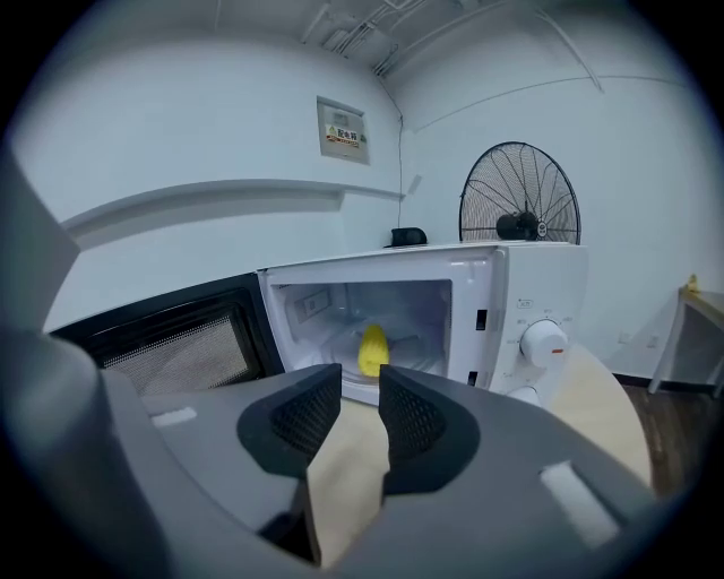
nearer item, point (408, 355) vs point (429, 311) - point (408, 355)
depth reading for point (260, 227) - 918 millimeters
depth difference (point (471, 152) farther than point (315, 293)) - 569 millimeters
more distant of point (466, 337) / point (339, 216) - point (339, 216)
